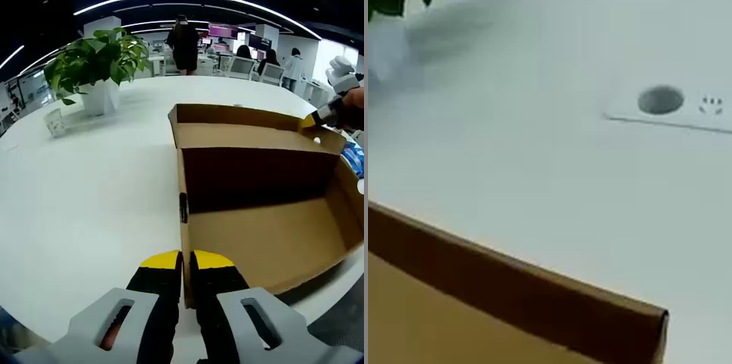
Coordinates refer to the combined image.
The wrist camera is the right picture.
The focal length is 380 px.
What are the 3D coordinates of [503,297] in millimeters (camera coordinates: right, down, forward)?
(-21, 50, 162)

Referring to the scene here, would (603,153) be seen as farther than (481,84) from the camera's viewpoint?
No

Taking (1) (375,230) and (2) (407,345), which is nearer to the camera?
(2) (407,345)

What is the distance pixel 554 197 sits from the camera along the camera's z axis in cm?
28.5

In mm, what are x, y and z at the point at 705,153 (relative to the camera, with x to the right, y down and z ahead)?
(117, -22, 273)

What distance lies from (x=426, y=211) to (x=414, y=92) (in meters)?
0.23

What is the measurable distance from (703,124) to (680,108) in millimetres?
30

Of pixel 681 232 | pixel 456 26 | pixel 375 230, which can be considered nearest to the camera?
pixel 375 230

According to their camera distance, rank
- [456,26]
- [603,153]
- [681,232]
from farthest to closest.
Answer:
[456,26]
[603,153]
[681,232]

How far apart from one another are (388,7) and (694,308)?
19.90 inches

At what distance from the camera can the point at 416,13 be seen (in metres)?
0.79

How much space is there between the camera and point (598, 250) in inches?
9.56

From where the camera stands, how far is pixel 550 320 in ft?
0.50

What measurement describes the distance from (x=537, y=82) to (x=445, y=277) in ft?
0.89

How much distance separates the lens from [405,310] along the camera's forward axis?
0.613 ft

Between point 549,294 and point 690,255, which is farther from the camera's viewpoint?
point 690,255

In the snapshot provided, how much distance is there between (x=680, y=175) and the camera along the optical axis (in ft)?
0.87

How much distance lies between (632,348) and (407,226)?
0.390ft

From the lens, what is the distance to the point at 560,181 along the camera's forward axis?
0.29 metres

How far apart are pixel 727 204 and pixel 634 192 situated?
66 mm

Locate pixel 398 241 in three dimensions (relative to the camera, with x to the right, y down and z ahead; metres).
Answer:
(-0.082, 0.030, 0.193)

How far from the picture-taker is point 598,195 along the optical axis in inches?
10.80

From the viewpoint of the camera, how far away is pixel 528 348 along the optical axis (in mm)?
160
